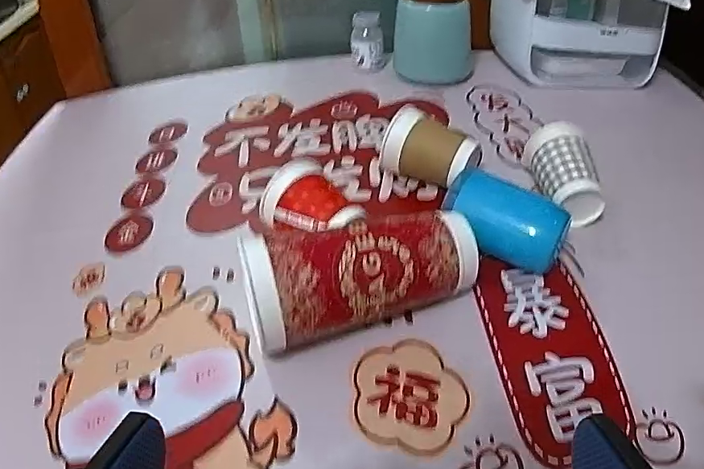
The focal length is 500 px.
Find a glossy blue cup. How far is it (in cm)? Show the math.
Location: (508, 226)
Edge pixels: (446, 196), (562, 245)
Span in pixels = sqrt((562 - 446)^2 + (245 - 196)^2) = 126 px
True span ≈ 10.6 cm
Depth = focal length * true span / span in pixels = 500 * 10.6 / 126 = 42.1 cm
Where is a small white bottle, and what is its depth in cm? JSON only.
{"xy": [368, 41], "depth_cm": 68.4}
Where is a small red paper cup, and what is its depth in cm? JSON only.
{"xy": [306, 202], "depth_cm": 40.8}
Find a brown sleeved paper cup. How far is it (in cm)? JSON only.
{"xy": [431, 151], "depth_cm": 47.1}
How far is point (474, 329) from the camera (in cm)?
38.3
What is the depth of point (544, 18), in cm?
58.0
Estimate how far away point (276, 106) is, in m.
0.650
